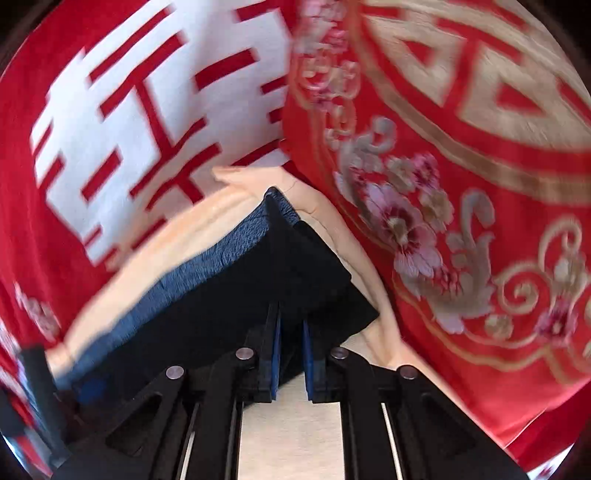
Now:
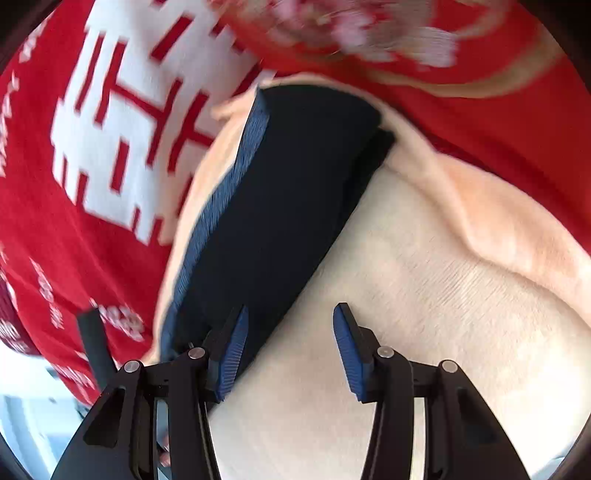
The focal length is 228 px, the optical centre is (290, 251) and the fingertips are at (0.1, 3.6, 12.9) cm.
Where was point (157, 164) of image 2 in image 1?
[139, 198]
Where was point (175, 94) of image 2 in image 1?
[191, 134]
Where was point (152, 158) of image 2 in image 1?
[138, 190]
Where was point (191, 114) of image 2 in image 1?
[193, 162]
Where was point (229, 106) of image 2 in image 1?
[230, 174]
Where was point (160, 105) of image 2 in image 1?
[173, 138]
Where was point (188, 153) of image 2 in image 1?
[170, 196]
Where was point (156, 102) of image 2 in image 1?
[171, 133]
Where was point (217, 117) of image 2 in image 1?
[216, 177]
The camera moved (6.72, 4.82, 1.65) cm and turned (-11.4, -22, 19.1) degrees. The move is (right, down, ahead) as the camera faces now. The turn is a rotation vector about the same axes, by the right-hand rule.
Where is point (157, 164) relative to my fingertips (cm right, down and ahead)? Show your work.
Same point in image 1: (139, 198)
Lens distortion: significant, but it mostly cancels in the depth
Corrected for the turn = (139, 198) rotated by (11.4, 22, -19.1) degrees = (224, 195)
Disparity in x = 224 - 157 = 67 px
Pixels from centre = 224 - 290 = -66 px
Depth = (focal length * move right - pixels from centre * move ahead) / disparity = (228 * 6.72 - (-66) * 1.65) / 67 = (1532.16 - (-108.9)) / 67 = 1641.06 / 67 = 24.5 cm
Right of the camera: about -17.4 cm
Down from the camera: about -11.4 cm
From the fingertips = (right, down, depth) - fingertips = (-17.4, -11.4, 24.5) - (0.1, 3.6, 12.9) = (-17.5, -15.0, 11.6) cm
If I closed now, would that point be between the fingertips? no
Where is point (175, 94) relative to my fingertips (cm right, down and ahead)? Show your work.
Same point in image 1: (191, 134)
Lens distortion: too large to triangulate
Depth by eye: about 19.4 cm
Right of the camera: about -13.5 cm
Down from the camera: about -18.5 cm
From the fingertips = (right, down, depth) - fingertips = (-13.5, -18.5, 19.4) - (0.1, 3.6, 12.9) = (-13.6, -22.1, 6.5) cm
If I closed now, would that point be between the fingertips? no
